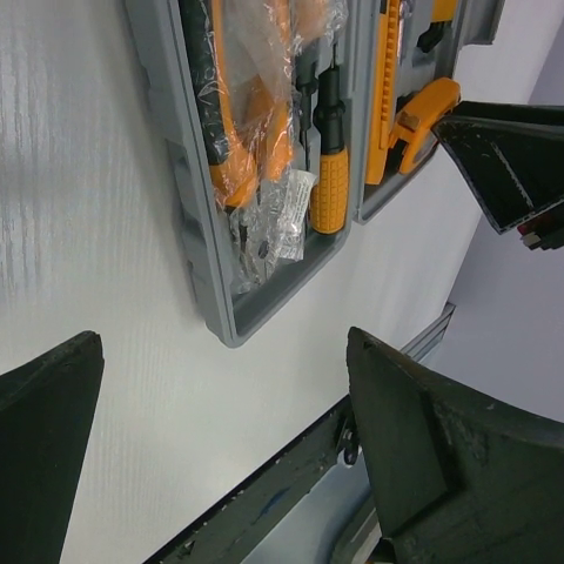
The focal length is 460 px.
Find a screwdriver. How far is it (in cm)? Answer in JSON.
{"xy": [329, 193], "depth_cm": 25.5}
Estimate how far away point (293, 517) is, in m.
0.551
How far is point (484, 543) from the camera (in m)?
0.070
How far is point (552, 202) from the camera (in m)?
0.258
